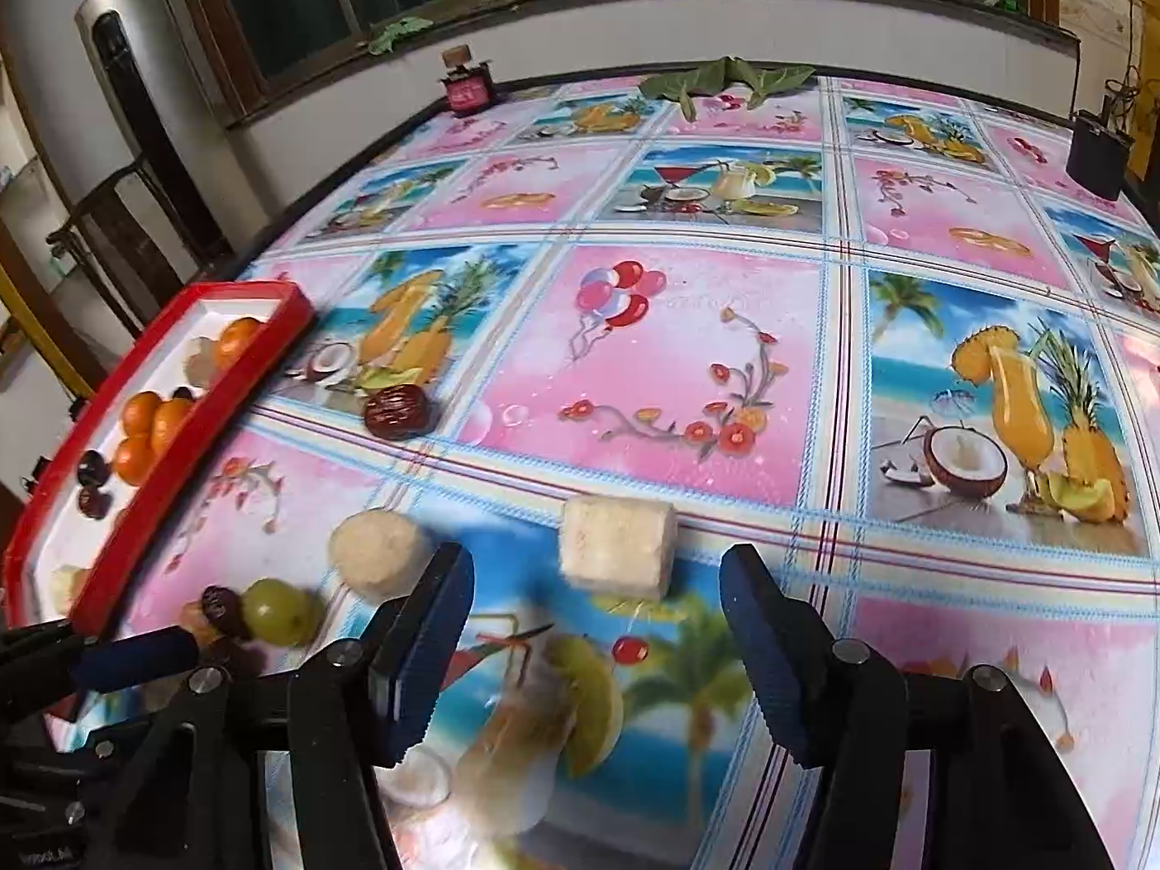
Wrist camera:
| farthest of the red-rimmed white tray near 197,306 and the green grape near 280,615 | red-rimmed white tray |
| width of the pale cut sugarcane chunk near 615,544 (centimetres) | 2.8 |
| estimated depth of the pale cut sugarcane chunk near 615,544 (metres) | 0.122 |
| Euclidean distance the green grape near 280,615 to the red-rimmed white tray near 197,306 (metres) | 0.345 |
